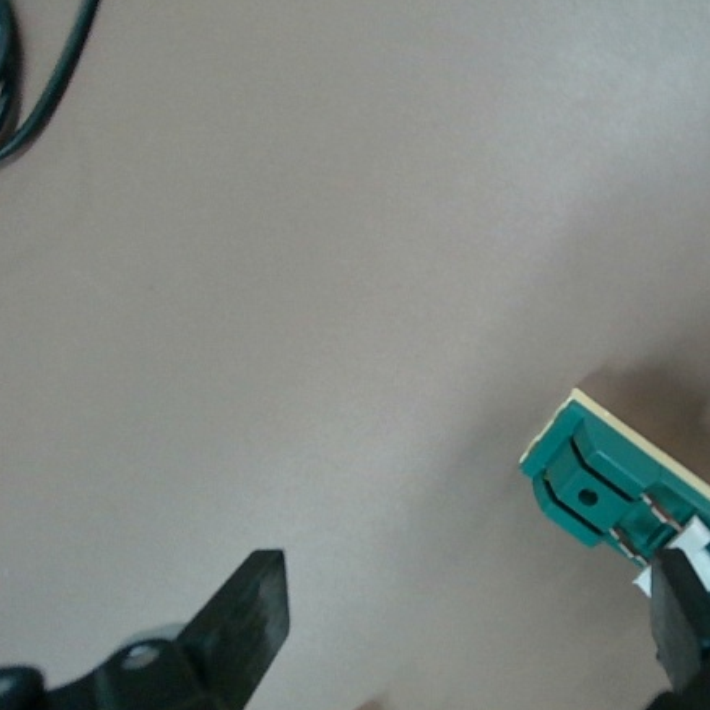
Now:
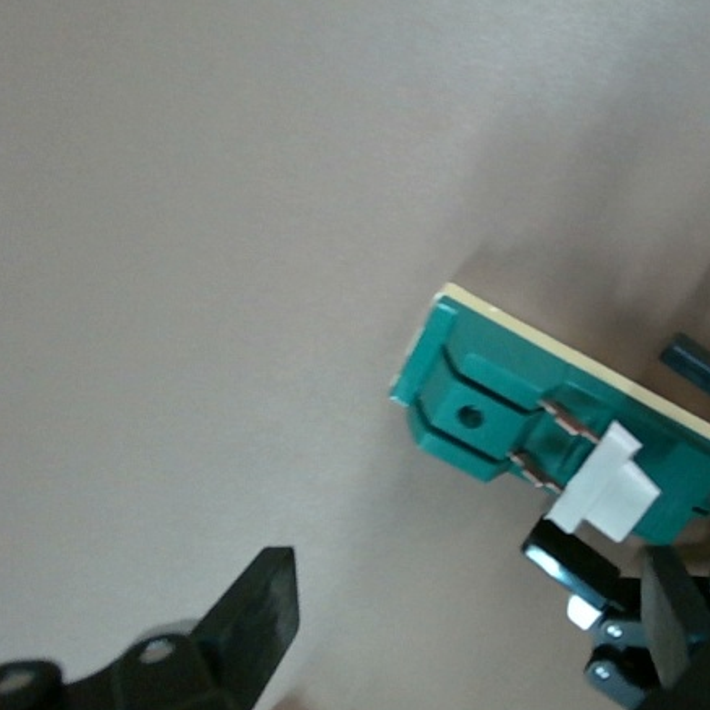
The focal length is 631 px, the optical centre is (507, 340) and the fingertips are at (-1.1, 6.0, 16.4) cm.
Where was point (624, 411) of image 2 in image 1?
[701, 509]
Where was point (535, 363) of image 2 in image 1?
[640, 463]
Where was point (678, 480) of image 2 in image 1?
out of view
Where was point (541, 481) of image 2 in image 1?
[632, 553]
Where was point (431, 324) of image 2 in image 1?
[560, 419]
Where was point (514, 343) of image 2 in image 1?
[626, 446]
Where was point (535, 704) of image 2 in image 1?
out of view
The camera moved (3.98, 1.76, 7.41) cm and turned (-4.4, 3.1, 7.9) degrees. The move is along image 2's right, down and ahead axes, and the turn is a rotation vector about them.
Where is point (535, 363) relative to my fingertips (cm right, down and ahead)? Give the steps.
Same point in image 1: (640, 463)
Lens distortion: small
With the camera's turn undone = (640, 463) rotated by (4.4, -3.1, -7.9) degrees = (616, 396)
Disparity in x = 616 - 535 = 81 px
Pixels from centre = 616 - 507 = 109 px
Depth = (focal length * move right - pixels from centre * move ahead) / disparity = (631 * 3.98 - 109 * 7.41) / 81 = (2511.38 - 807.69) / 81 = 1703.69 / 81 = 21.0 cm
Right of the camera = (x - centre x) * depth / focal length = (535 - 507) * 21.0 / 631 = 0.9 cm
Down from the camera = (y - centre y) * depth / focal length = (363 - 340) * 21.0 / 631 = 0.8 cm
Offset = (right, down, depth) - fingertips = (0.9, 0.8, 21.0) - (-1.1, 6.0, 16.4) = (2.0, -5.2, 4.6) cm
Between the fingers? no
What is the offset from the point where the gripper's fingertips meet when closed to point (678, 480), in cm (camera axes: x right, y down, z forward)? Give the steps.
Same point in image 1: out of view, so can't triangulate
Depth ≈ 22.0 cm
Right of the camera = (x - centre x) * depth / focal length = (678 - 507) * 22.0 / 631 = 6.0 cm
Down from the camera = (y - centre y) * depth / focal length = (480 - 340) * 22.0 / 631 = 4.9 cm
Offset = (right, down, depth) - fingertips = (6.0, 4.9, 22.0) - (-1.1, 6.0, 16.4) = (7.1, -1.1, 5.6) cm
Between the fingers? no
